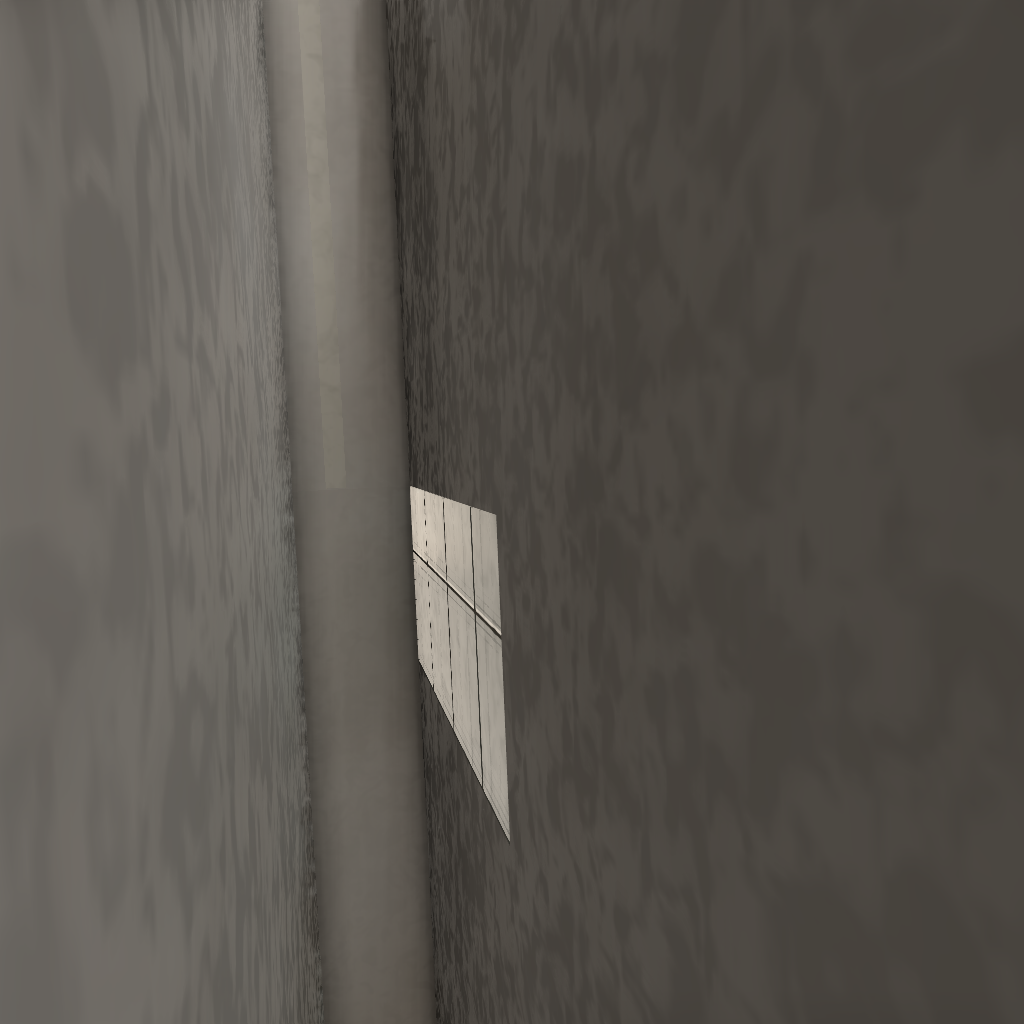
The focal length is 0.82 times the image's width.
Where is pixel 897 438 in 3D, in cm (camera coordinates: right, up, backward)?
(8.0, 1.5, -17.6)

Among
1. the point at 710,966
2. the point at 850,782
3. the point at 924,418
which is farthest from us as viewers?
the point at 710,966

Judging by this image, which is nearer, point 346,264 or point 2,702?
point 2,702

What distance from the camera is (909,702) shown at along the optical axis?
0.581 ft

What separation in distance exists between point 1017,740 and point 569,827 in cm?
32.4

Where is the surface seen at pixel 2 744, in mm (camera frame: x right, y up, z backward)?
(-51, -23, -85)

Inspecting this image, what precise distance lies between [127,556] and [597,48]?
288mm

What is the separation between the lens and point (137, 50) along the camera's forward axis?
0.182 metres

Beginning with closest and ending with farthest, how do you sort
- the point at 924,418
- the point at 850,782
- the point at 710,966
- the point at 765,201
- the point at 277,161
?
the point at 924,418 → the point at 850,782 → the point at 765,201 → the point at 710,966 → the point at 277,161

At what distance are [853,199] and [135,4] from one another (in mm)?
161

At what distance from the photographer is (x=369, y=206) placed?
108.0 centimetres

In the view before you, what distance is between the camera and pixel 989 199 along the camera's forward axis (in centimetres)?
14.9

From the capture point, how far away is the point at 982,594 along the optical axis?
15.6 cm

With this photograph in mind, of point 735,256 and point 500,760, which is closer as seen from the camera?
point 735,256

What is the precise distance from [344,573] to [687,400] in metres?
0.882

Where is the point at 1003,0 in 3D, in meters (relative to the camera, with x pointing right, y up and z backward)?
(0.083, 0.087, -0.144)

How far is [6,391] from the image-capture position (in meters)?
0.092

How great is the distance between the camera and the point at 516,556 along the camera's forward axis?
20.75 inches

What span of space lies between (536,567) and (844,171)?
31.6 cm

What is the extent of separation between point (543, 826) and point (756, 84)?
40.8 centimetres

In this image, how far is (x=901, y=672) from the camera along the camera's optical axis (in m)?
0.179

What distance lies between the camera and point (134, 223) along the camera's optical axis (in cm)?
16.8
